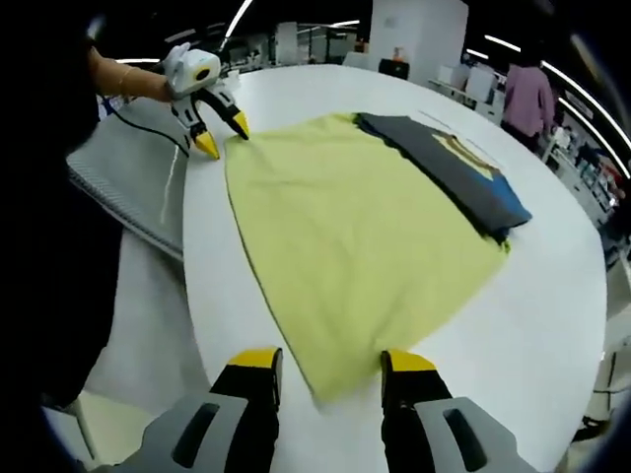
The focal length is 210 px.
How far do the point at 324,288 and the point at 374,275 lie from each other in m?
0.039

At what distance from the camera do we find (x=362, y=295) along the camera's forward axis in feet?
0.476

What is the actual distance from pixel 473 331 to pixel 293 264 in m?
0.156

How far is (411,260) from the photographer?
0.537ft

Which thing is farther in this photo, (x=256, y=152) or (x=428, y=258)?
(x=256, y=152)

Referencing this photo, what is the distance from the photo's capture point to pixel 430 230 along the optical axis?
18.4cm

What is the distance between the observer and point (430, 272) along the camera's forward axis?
15.8 cm

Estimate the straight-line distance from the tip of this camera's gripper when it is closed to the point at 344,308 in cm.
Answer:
2.1

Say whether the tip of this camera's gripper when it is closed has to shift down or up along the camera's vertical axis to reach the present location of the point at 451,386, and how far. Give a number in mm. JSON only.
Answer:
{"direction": "down", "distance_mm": 39}

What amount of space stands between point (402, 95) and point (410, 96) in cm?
4.1

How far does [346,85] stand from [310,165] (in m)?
0.637

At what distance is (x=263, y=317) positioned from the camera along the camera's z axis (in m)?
0.135

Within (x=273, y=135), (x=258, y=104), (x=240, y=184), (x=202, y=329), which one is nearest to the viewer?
(x=202, y=329)

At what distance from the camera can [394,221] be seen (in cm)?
18.8

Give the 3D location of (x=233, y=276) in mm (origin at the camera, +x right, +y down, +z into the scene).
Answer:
(-74, 18, 152)

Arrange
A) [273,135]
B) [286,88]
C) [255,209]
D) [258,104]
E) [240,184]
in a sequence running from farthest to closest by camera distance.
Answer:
[286,88] → [258,104] → [273,135] → [240,184] → [255,209]

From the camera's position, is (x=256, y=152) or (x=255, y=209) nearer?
(x=255, y=209)

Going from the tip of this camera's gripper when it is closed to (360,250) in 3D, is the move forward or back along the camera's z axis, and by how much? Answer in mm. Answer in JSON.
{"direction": "forward", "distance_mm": 40}

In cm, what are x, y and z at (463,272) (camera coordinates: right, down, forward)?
(12.2, 1.7, 15.9)

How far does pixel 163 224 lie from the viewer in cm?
17.1

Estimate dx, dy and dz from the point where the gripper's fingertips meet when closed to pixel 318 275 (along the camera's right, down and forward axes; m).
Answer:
(-0.017, -0.039, 0.026)

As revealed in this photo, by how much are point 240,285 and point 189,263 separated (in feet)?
0.190

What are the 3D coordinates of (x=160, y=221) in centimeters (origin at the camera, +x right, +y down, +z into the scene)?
(-17.6, -3.4, 16.8)

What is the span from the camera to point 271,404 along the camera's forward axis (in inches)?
2.47

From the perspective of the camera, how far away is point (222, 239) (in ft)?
0.565

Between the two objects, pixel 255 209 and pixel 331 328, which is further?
pixel 255 209

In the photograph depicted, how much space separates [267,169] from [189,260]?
14.0 centimetres
